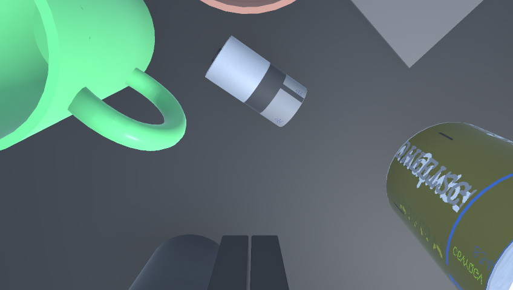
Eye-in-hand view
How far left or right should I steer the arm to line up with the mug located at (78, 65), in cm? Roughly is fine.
For the mug located at (78, 65): 5 centimeters to the left.
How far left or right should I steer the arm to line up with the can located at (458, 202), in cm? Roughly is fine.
For the can located at (458, 202): 9 centimeters to the right.
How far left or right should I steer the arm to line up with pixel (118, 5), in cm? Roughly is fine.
For pixel (118, 5): 5 centimeters to the left.
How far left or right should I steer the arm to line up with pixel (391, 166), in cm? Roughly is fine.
For pixel (391, 166): 8 centimeters to the right.
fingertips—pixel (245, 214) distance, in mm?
About 105 millimeters straight-line.
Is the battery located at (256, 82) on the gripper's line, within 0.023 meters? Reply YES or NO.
NO.
